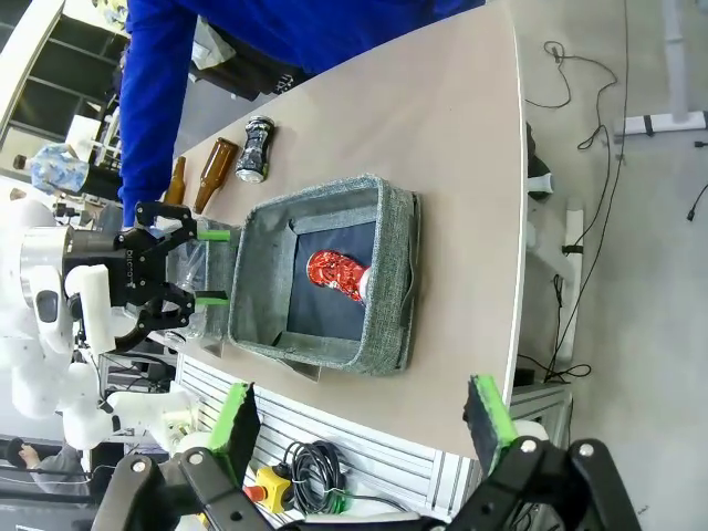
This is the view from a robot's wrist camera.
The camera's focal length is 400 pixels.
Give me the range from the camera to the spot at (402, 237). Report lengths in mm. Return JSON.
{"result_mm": 445}

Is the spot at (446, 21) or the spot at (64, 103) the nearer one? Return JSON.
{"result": "spot at (446, 21)"}

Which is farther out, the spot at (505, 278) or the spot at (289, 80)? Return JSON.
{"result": "spot at (289, 80)"}

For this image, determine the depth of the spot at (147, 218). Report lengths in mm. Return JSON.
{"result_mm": 387}

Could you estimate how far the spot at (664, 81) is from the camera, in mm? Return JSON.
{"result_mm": 928}

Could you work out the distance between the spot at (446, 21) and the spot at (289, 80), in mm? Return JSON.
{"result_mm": 1143}

